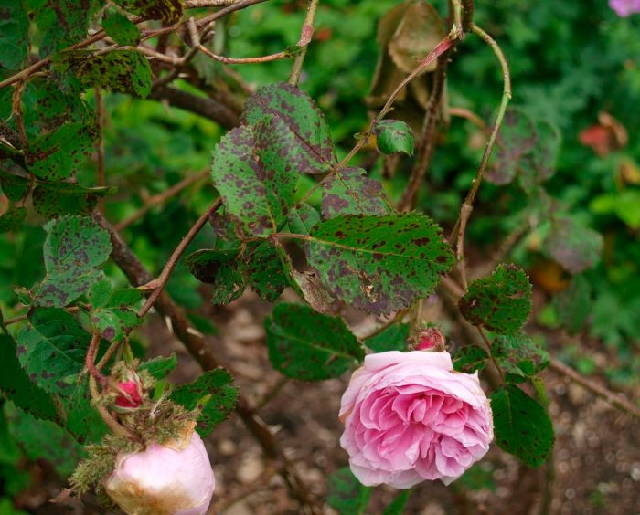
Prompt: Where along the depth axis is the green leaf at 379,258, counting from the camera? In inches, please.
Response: 18.5 inches

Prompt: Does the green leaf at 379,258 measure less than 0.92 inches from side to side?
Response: Nope

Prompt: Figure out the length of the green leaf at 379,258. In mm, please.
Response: 58 millimetres

